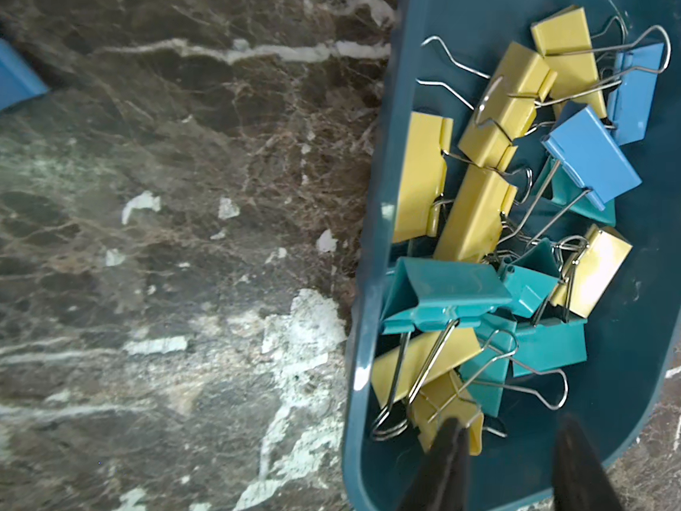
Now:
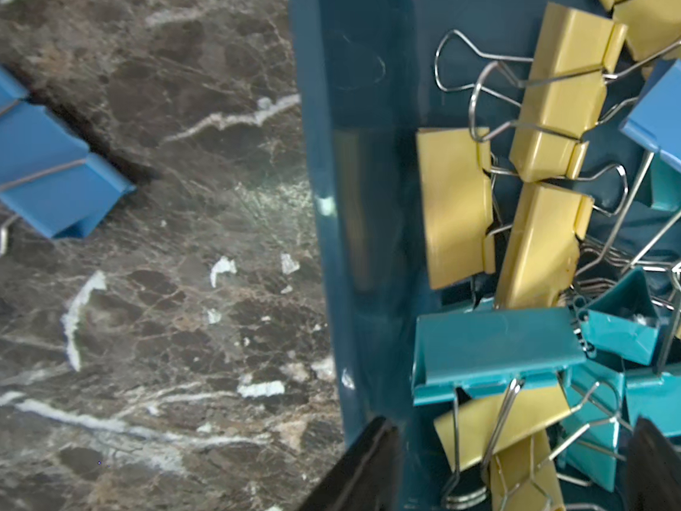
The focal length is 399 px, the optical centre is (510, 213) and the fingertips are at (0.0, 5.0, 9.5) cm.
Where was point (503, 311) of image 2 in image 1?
[455, 262]
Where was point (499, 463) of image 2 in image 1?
[424, 394]
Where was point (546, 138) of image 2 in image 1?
[499, 137]
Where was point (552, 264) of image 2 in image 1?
[485, 233]
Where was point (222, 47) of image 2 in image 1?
out of view
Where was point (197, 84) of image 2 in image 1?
[164, 3]
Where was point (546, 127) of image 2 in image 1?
[502, 128]
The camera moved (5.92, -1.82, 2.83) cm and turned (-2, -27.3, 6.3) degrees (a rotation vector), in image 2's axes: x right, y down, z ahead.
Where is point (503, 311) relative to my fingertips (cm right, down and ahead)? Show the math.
Same point in image 1: (455, 262)
Lens distortion: small
With the camera's turn undone = (455, 262) rotated by (2, 27.3, -6.3) degrees = (656, 245)
Shift in x = 656 − 503 = 153 px
Pixels from centre = 656 − 510 = 146 px
Depth = (focal length × move right − pixels from centre × move ahead) / shift = (399 × 5.92 − 146 × 2.83) / 153 = (2362.08 − 413.18) / 153 = 1948.9 / 153 = 12.7 cm
Right of the camera ≈ -0.2 cm
Down from the camera ≈ 2.9 cm
Offset = (right, down, depth) − fingertips = (-0.2, 2.9, 12.7) − (0.0, 5.0, 9.5) = (-0.2, -2.1, 3.2) cm
Is that point where the fingertips would close? no
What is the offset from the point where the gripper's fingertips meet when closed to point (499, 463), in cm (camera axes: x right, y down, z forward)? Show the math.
Same point in image 1: (424, 394)
Lens distortion: small
With the camera's turn undone = (424, 394) rotated by (2, 27.3, -6.3) degrees = (638, 379)
Shift in x = 638 − 499 = 139 px
Pixels from centre = 638 − 510 = 128 px
Depth = (focal length × move right − pixels from centre × move ahead) / shift = (399 × 5.92 − 128 × 2.83) / 139 = (2362.08 − 362.24) / 139 = 1999.84 / 139 = 14.4 cm
Right of the camera ≈ -0.4 cm
Down from the camera ≈ 8.5 cm
Offset = (right, down, depth) − fingertips = (-0.4, 8.5, 14.4) − (0.0, 5.0, 9.5) = (-0.4, 3.5, 4.9) cm
Is that point where the fingertips would close? no
